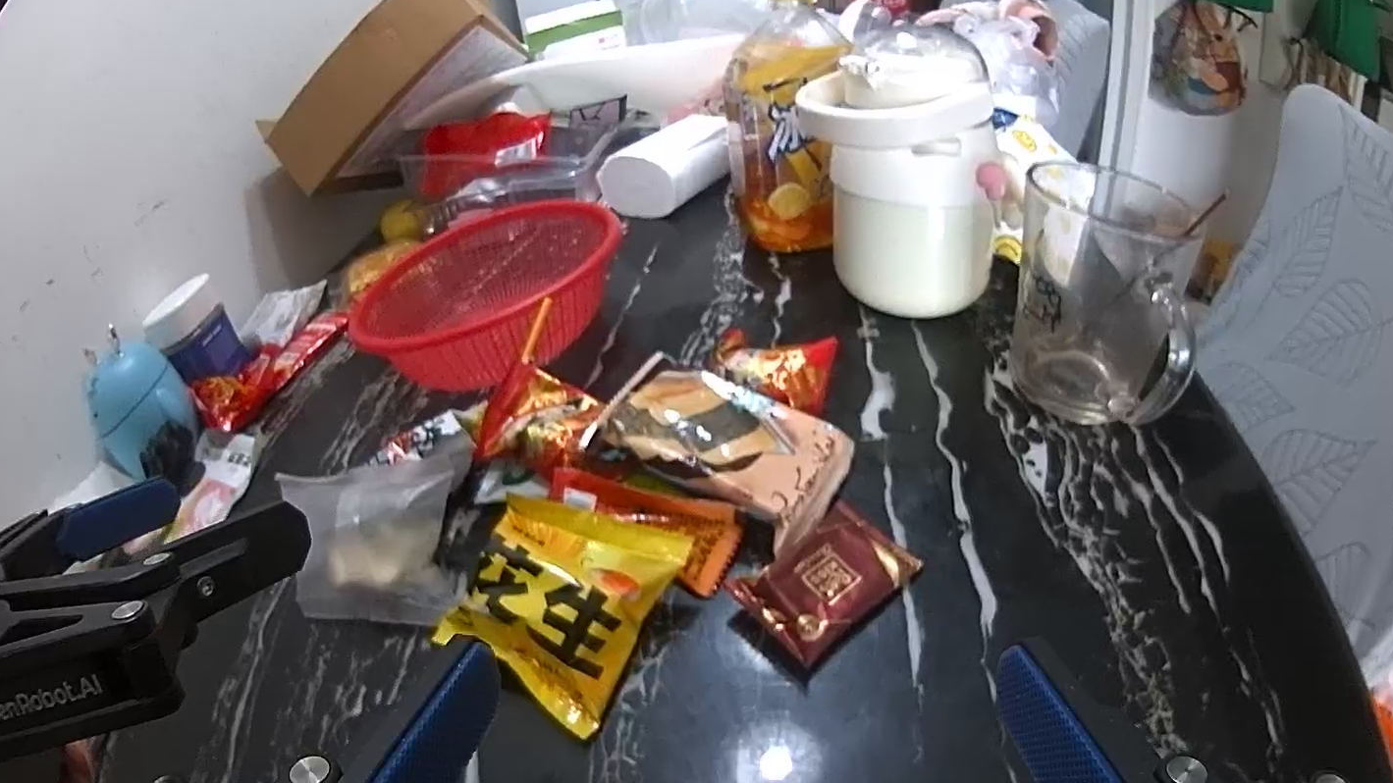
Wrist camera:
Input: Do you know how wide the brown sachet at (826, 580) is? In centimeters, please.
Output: Around 3.6 cm across.
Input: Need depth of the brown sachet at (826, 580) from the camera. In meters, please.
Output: Its depth is about 0.208 m.
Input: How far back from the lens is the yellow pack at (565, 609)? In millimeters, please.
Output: Its depth is about 186 mm.
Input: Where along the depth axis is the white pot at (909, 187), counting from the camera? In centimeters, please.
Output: 26.9 cm.
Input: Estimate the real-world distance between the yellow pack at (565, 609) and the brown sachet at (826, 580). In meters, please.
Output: 0.089 m
